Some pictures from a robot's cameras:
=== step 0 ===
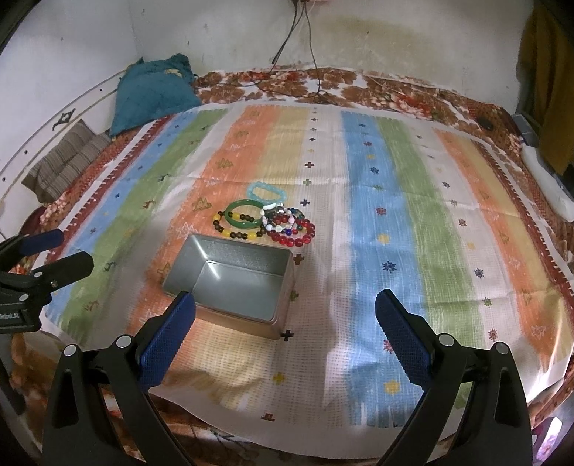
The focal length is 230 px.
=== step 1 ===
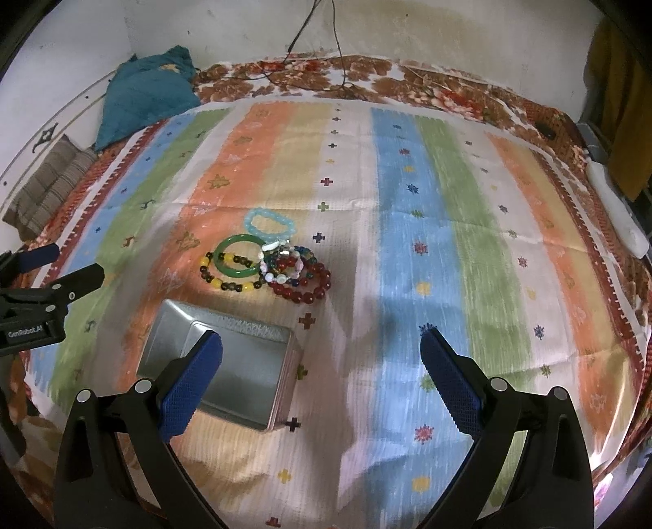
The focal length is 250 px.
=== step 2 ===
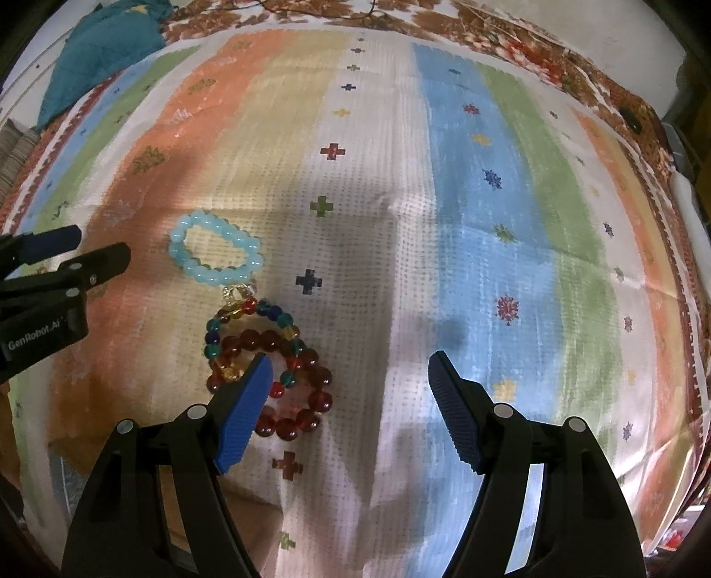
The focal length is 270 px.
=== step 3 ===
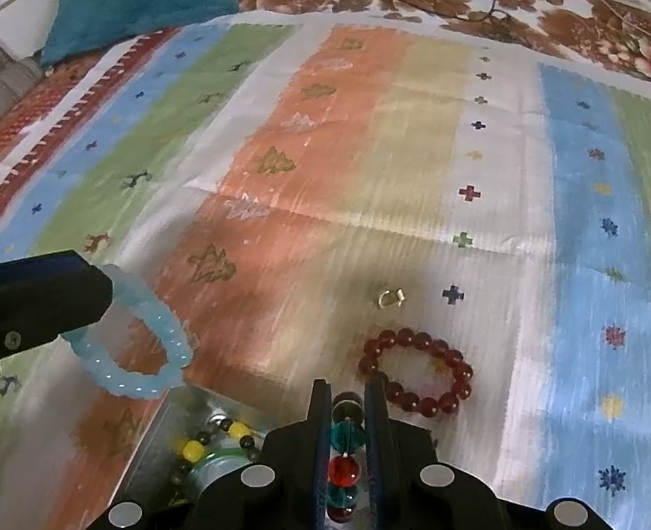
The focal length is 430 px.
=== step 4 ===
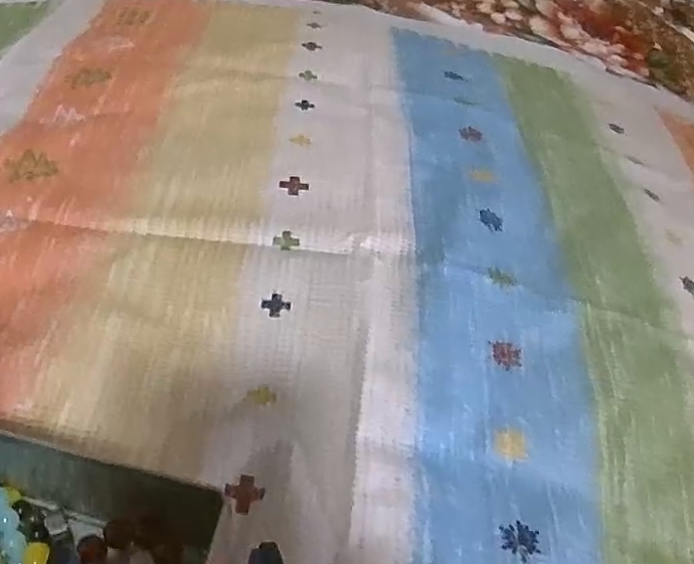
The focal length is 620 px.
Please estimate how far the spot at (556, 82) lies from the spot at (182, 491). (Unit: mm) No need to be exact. 624 millimetres.
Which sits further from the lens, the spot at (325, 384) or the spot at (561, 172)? The spot at (561, 172).
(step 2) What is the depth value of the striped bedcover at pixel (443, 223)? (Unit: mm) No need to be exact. 184 millimetres.
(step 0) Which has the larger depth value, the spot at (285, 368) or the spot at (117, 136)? The spot at (117, 136).
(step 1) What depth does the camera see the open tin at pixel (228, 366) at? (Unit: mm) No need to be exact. 235 millimetres.
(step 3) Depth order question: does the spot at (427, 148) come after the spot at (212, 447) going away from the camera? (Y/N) Y.
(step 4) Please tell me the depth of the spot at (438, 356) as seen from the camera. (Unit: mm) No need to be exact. 343 millimetres.
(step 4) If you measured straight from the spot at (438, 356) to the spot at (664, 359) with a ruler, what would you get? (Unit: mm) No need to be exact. 178 millimetres.
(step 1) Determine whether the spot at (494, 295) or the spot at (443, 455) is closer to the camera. The spot at (443, 455).
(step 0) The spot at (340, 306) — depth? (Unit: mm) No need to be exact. 265 millimetres.
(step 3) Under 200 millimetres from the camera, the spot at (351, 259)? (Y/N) N.
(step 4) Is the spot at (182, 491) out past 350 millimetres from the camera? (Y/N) N.
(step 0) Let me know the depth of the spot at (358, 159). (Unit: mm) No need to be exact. 471 millimetres.
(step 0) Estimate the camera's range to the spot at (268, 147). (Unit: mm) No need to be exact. 514 millimetres.
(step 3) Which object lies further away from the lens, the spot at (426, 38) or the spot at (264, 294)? The spot at (426, 38).
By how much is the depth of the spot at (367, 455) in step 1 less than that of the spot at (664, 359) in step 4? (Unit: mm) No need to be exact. 204 millimetres.
